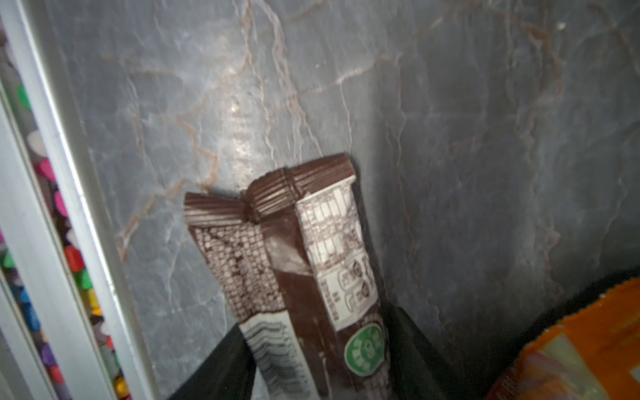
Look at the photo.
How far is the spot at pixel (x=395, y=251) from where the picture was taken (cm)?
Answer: 8.9 centimeters
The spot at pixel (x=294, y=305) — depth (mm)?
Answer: 71 millimeters
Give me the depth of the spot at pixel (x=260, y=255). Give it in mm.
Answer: 70 millimeters
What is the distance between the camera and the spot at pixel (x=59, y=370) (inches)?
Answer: 4.2 inches
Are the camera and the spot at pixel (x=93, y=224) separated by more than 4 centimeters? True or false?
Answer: true
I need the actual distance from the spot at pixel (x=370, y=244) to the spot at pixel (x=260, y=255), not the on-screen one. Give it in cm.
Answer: 4.2 centimeters
